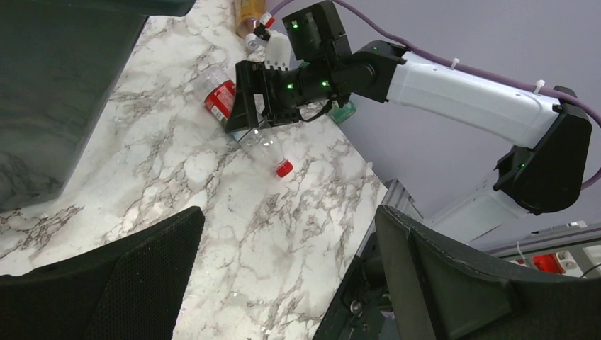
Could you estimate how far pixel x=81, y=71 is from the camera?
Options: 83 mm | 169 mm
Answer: 169 mm
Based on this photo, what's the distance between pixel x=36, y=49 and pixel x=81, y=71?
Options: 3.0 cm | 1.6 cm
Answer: 3.0 cm
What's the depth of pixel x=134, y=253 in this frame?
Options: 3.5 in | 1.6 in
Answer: 3.5 in
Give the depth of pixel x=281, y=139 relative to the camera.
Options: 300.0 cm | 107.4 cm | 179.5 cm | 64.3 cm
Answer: 64.3 cm
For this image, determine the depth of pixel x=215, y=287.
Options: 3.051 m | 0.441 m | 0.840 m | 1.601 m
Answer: 0.441 m
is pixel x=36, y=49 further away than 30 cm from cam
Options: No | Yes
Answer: No
